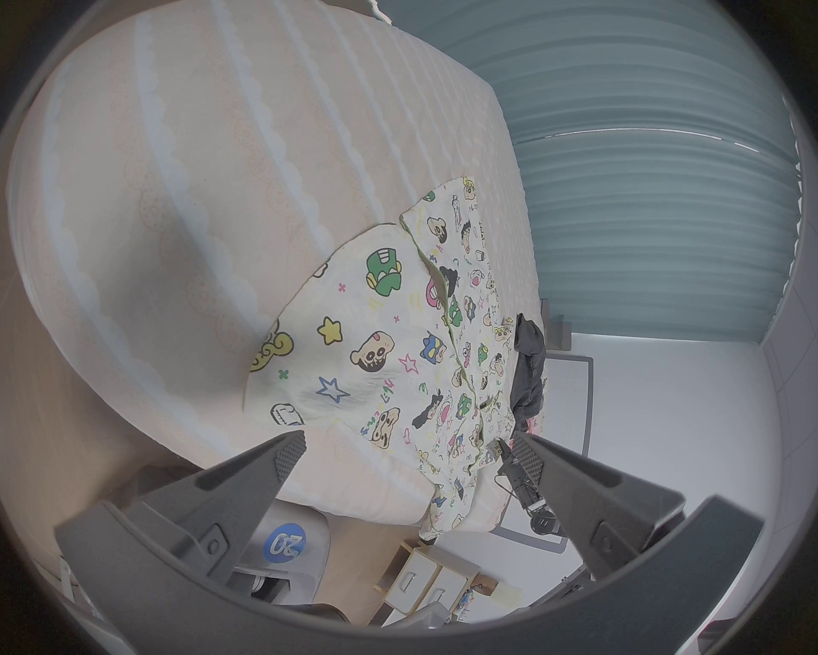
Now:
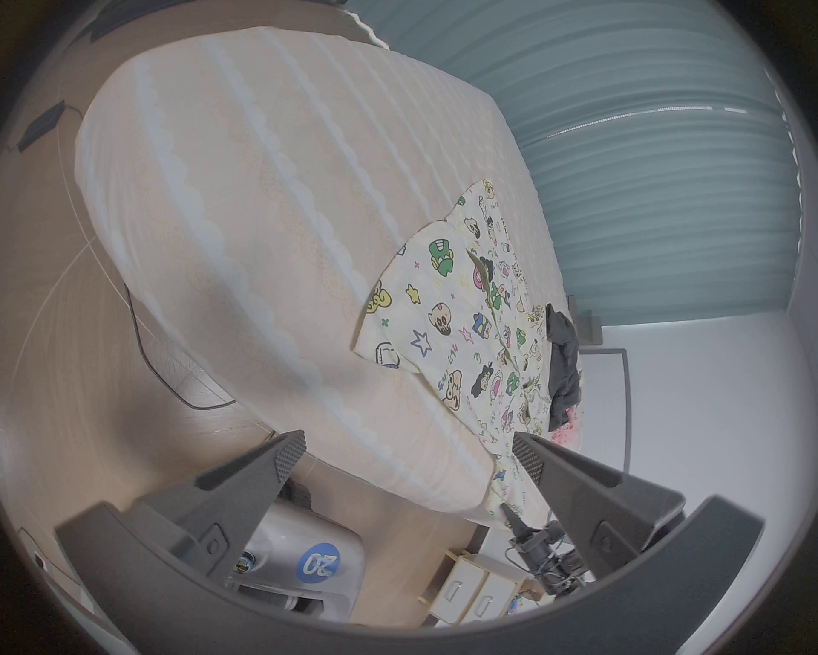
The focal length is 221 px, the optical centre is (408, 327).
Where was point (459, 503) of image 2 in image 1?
[403, 523]
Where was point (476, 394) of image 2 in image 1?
[418, 425]
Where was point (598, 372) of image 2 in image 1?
[563, 379]
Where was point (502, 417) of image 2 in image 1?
[448, 443]
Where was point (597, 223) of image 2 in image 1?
[581, 232]
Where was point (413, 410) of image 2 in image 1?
[343, 458]
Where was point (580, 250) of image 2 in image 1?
[560, 256]
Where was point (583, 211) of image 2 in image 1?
[569, 218]
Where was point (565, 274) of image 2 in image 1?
[542, 278]
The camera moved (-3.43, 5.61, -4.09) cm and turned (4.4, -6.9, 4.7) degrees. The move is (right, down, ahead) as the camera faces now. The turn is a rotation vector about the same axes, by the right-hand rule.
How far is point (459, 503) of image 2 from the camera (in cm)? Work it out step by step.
In image 1: (403, 523)
Lens distortion: too large to triangulate
Estimated depth ~ 32.2 cm
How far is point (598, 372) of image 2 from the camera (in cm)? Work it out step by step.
In image 1: (563, 379)
Lens distortion: too large to triangulate
Estimated depth ~ 139.0 cm
